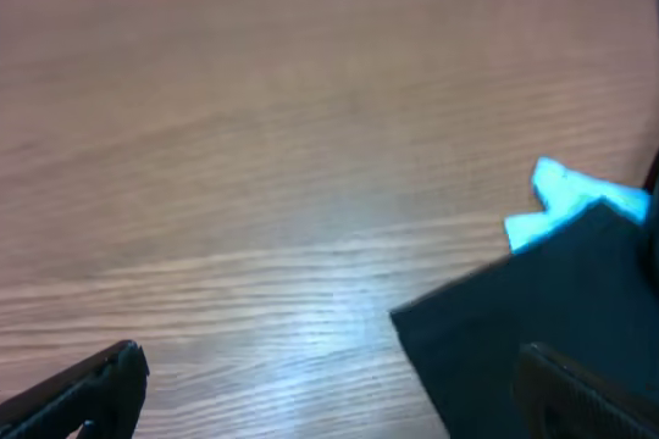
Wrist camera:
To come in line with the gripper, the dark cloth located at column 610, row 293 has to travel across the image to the left.
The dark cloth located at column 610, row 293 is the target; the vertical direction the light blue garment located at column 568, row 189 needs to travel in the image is down.
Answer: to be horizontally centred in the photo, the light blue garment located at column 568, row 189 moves left.
